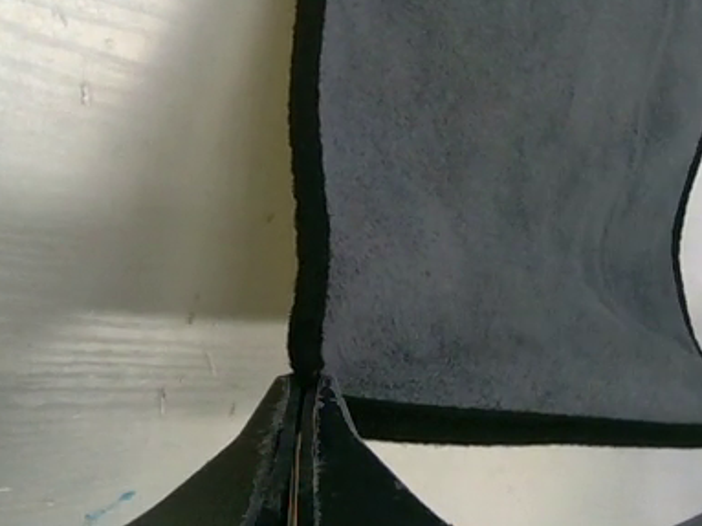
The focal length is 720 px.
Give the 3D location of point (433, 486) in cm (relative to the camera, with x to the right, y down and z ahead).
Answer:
(3.2, 8.7, 27.7)

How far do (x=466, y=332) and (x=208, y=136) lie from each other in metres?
0.118

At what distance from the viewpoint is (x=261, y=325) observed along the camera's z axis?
0.207 metres

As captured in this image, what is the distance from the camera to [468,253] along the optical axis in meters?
0.252

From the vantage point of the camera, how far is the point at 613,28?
11.88 inches

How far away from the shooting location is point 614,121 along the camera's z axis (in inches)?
12.43

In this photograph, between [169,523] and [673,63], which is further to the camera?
[673,63]

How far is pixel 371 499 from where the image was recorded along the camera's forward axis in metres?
0.083

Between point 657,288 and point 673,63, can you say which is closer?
point 673,63

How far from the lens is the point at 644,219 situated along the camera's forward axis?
0.351 metres

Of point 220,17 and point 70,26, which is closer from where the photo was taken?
point 70,26

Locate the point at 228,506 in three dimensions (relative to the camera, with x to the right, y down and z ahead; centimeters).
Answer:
(-1.4, 2.8, 8.1)

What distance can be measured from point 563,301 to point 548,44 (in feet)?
0.347

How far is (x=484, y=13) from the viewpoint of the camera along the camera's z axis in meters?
0.246

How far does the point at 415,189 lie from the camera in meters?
0.228

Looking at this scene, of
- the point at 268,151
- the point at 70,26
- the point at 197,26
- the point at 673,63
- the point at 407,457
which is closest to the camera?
the point at 70,26

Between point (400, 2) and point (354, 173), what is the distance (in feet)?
0.184

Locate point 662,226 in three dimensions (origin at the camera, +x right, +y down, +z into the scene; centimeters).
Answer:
(16.0, -1.9, 36.7)

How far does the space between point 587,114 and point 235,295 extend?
0.180 m

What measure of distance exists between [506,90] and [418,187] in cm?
6.0

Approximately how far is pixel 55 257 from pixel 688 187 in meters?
0.331

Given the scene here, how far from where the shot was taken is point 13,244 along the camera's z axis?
0.514 feet

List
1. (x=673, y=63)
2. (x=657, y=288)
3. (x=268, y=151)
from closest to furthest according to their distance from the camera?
(x=268, y=151), (x=673, y=63), (x=657, y=288)
